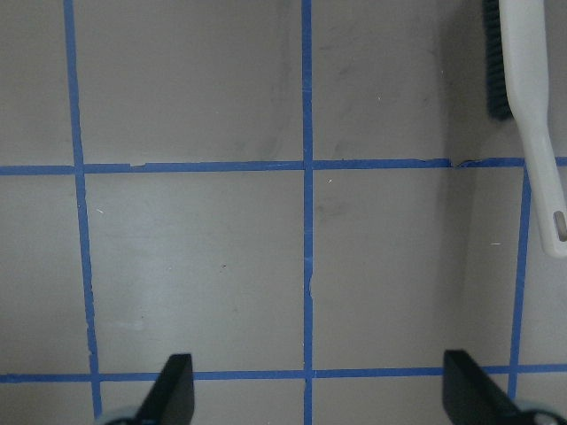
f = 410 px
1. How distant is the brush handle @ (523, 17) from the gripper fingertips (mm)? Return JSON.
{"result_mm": 375}
